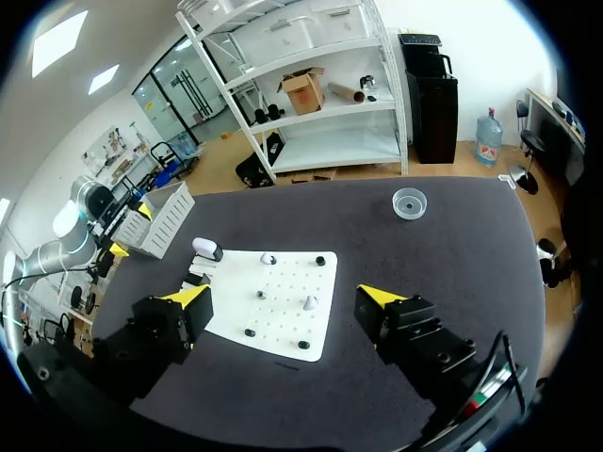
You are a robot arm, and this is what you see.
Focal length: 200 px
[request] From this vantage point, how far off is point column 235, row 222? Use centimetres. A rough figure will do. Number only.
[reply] 43
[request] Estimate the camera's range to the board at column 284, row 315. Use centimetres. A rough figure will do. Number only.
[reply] 25
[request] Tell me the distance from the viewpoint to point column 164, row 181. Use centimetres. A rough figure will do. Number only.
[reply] 316
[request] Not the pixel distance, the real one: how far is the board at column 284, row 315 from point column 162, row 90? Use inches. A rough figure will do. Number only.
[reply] 179
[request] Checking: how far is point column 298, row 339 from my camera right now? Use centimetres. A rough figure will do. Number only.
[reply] 22
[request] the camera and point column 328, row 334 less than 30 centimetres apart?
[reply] yes
